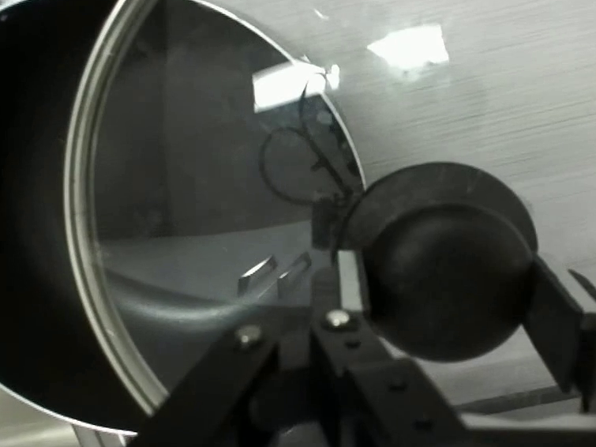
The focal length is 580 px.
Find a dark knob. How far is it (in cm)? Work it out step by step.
Location: (449, 273)
Opposite edges: (419, 164), (477, 357)
Size in the image = sqrt((477 - 419)^2 + (357 - 164)^2) = 202 px
Real size: about 5.7 cm
Depth = focal length * real size / size in the image = 580 * 5.7 / 202 = 16.4 cm
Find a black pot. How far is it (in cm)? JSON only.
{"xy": [3, 205], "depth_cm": 38.0}
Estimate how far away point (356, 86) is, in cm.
37.4
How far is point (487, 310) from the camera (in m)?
0.152
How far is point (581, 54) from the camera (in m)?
0.369
